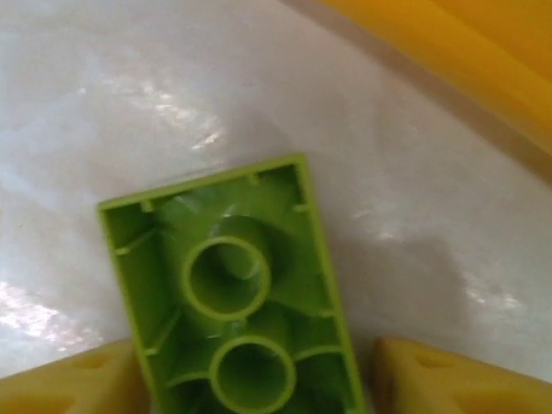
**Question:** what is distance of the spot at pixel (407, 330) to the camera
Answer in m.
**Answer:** Around 0.095 metres.

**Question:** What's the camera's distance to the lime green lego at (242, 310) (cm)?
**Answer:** About 7.3 centimetres.

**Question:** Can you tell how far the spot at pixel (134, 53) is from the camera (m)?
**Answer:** It's roughly 0.088 metres from the lens.

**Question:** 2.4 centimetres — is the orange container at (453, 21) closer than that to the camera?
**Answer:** No

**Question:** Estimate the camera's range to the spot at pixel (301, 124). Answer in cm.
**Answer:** That's 8.9 centimetres.

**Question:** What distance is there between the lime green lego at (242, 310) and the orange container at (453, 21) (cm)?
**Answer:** approx 4.9 centimetres

